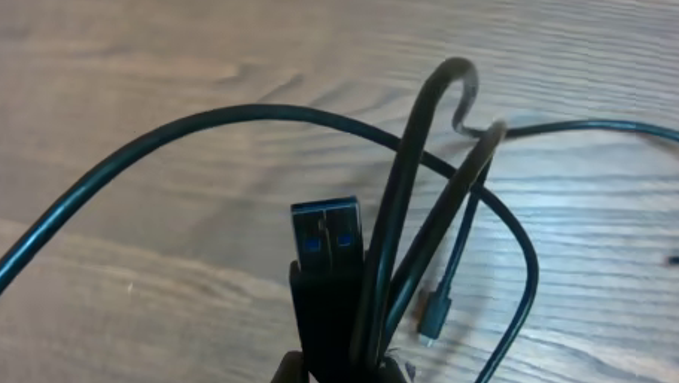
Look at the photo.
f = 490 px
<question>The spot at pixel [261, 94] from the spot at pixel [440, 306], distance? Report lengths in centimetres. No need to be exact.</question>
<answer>16 cm.</answer>
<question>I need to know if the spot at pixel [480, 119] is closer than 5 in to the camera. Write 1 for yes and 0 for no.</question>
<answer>0</answer>
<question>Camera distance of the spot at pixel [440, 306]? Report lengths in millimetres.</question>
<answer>257 mm.</answer>
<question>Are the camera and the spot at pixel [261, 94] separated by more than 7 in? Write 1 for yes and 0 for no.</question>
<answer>1</answer>
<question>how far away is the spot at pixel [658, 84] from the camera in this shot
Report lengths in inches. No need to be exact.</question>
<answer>11 in.</answer>
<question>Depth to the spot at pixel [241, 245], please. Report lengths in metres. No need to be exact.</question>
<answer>0.28 m.</answer>
